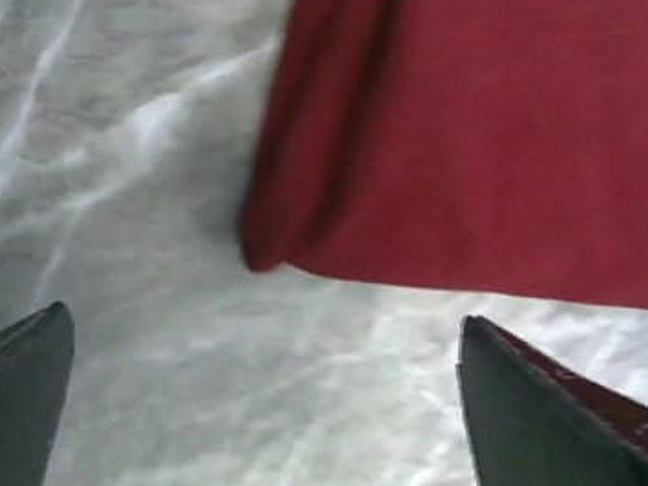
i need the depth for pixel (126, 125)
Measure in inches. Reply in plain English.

Pixel (126, 125) has a depth from the camera of 6.1 inches.

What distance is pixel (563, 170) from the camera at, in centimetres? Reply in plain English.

Pixel (563, 170) has a depth from the camera of 24.2 centimetres.

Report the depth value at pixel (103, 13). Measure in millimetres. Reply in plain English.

The distance from the camera to pixel (103, 13) is 143 millimetres.

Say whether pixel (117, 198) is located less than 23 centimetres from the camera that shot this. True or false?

True

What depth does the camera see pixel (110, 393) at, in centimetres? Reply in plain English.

The camera sees pixel (110, 393) at a depth of 17.7 centimetres.

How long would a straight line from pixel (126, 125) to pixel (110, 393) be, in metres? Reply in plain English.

distance from pixel (126, 125) to pixel (110, 393) is roughly 0.068 metres

